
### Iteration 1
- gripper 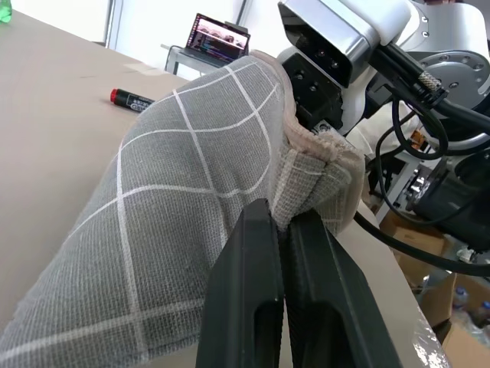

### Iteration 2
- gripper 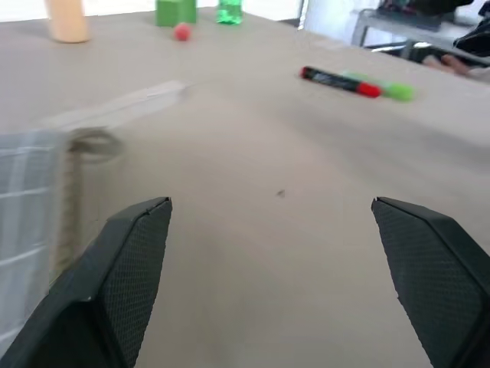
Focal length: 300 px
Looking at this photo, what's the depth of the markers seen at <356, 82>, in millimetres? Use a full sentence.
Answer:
From where the picture was taken, the markers seen at <356, 82> are about 460 mm away.
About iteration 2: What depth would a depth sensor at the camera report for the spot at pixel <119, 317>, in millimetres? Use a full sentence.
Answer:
The camera is separated from the spot at pixel <119, 317> by 62 mm.
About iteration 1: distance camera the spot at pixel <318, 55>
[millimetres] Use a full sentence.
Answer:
The distance from the camera to the spot at pixel <318, 55> is 129 mm.
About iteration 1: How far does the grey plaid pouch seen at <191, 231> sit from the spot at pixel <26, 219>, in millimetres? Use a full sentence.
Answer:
As the crow flies, the spot at pixel <26, 219> to the grey plaid pouch seen at <191, 231> is 112 mm.
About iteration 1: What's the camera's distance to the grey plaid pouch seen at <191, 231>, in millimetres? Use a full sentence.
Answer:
The grey plaid pouch seen at <191, 231> lies at roughly 103 mm from the camera.
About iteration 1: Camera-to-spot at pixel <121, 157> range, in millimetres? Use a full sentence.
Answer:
The spot at pixel <121, 157> appears at a camera distance of 130 mm.
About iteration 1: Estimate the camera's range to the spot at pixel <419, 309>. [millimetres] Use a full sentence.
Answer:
The camera's distance to the spot at pixel <419, 309> comes out to 224 mm.
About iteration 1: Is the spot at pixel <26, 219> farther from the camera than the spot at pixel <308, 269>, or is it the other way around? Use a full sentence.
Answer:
Seen from the camera, of the spot at pixel <26, 219> and the spot at pixel <308, 269> the further one is the spot at pixel <26, 219>.
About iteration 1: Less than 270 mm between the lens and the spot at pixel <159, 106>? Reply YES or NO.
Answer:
YES
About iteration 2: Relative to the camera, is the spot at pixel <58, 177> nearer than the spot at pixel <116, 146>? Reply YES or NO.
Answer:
YES
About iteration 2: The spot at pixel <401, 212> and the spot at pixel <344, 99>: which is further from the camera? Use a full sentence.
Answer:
For the spot at pixel <401, 212> versus the spot at pixel <344, 99>, the deeper object is the spot at pixel <344, 99>.
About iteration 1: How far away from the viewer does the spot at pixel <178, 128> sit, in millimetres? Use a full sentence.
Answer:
The depth of the spot at pixel <178, 128> is 137 mm.
